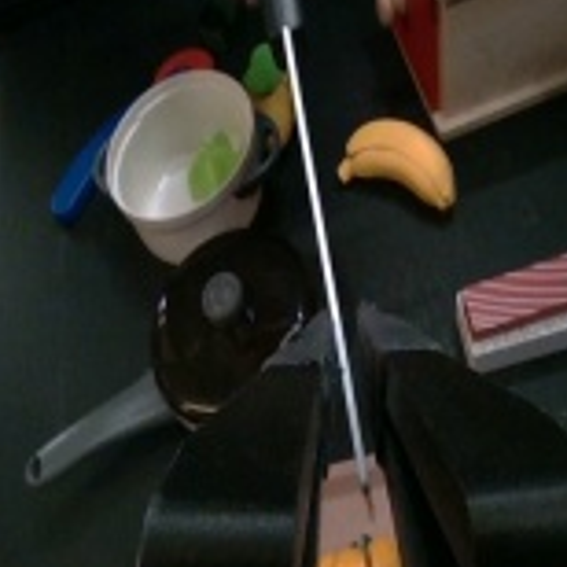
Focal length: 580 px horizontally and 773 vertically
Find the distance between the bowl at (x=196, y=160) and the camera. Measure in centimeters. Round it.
45cm
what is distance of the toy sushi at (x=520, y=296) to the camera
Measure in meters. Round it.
0.34m
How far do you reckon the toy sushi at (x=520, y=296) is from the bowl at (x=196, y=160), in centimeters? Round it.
25cm
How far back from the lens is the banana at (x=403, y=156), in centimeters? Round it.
41cm
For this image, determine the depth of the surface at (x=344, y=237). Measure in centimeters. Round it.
42cm
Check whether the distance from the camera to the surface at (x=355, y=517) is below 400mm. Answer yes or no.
yes
